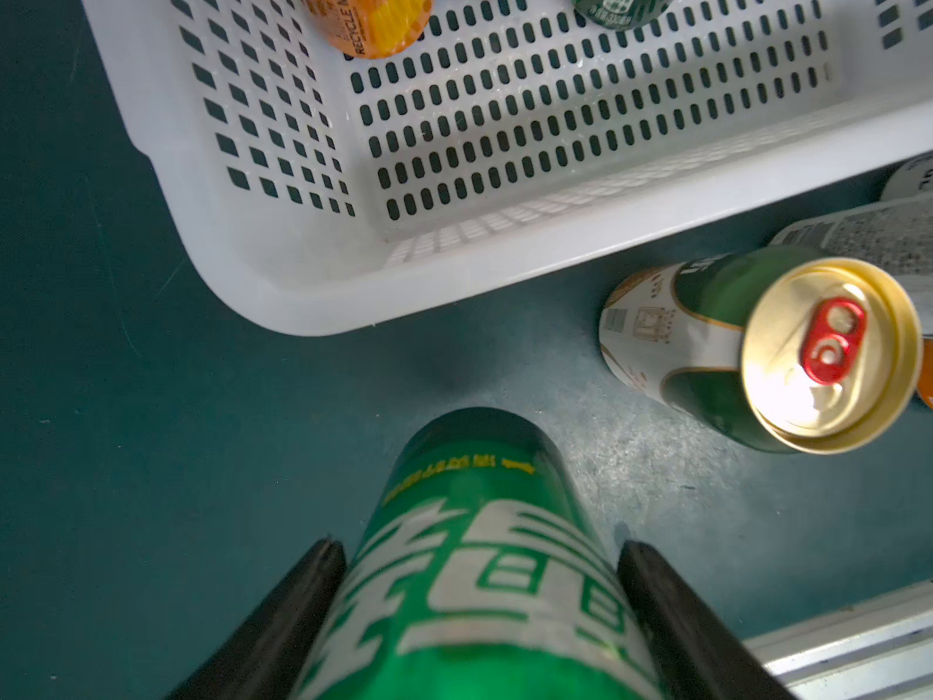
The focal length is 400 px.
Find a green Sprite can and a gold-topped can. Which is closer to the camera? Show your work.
Green Sprite can: at (479, 611), depth ≈ 5.7 cm
Gold-topped can: at (773, 339), depth ≈ 11.7 cm
Comparison: 5.7 < 11.7
Closer to the camera: green Sprite can
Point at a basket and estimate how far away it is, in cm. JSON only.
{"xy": [373, 189], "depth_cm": 21.2}
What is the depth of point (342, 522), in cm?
23.2
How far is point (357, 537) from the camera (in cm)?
23.3
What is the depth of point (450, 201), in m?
0.22
